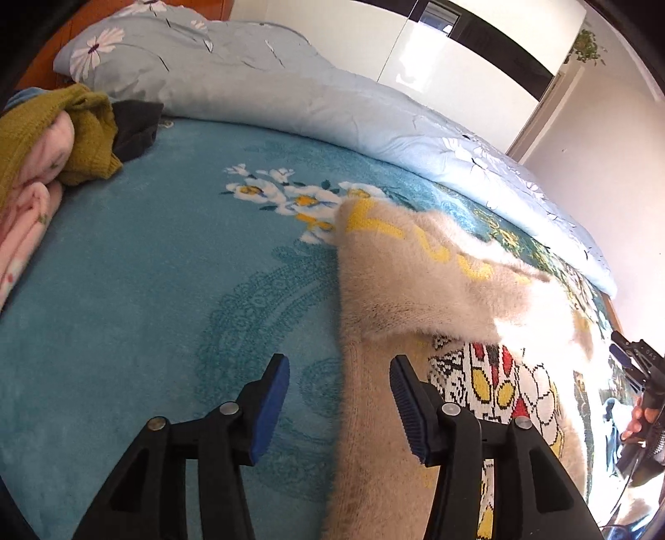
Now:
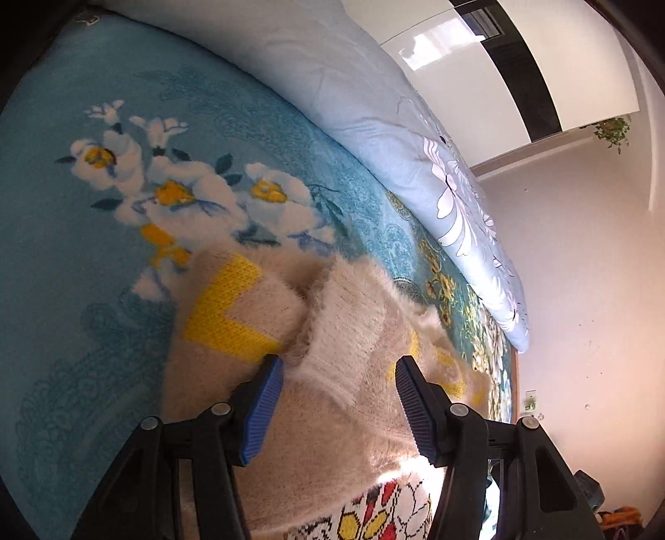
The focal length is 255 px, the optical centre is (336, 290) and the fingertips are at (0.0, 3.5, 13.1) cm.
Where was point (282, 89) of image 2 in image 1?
[334, 139]
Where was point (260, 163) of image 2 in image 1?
[346, 181]
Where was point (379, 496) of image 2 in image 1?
[499, 361]
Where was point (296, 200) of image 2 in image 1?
[375, 195]
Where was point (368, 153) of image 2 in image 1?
[407, 160]
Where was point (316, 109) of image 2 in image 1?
[361, 144]
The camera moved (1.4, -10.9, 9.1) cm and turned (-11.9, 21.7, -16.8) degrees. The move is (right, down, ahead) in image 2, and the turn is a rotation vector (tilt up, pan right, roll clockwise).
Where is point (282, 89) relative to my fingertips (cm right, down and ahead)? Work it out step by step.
Same point in image 1: (334, 139)
Lens distortion: too large to triangulate
Depth by eye ≈ 20.6 cm
Right of the camera ≈ -5.7 cm
Down from the camera ≈ -21.5 cm
Offset = (right, down, depth) − fingertips = (-5.7, -21.5, 20.6) − (0.0, 3.5, 13.1) = (-5.7, -25.0, 7.5) cm
Would the fingertips close on that exact spot? no
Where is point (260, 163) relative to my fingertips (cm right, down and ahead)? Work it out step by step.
Same point in image 1: (346, 181)
Lens distortion: too large to triangulate
Depth by eye ≈ 18.2 cm
Right of the camera ≈ -6.1 cm
Down from the camera ≈ -10.4 cm
Offset = (right, down, depth) − fingertips = (-6.1, -10.4, 18.2) − (0.0, 3.5, 13.1) = (-6.1, -13.9, 5.1) cm
Would the fingertips close on that exact spot? no
